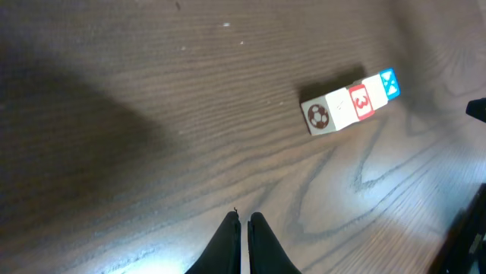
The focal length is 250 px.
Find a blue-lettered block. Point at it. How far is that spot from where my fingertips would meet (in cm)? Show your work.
Where the fingertips would meet: pixel (242, 225), depth ≈ 9.5 cm
Blue-lettered block: pixel (387, 74), depth ≈ 25.3 cm
Ahead = object depth - fingertip depth = 25.3 - 9.5 = 15.8 cm
Right of the fingertips ≈ 14.9 cm
Down from the fingertips ≈ -9.8 cm
Total distance = √(ahead² + right² + down²) = √(15.8² + 14.9² + (-9.8)²) = 23.8 cm
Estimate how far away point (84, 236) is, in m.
0.123
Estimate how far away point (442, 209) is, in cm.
34.0
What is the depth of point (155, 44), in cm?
15.8
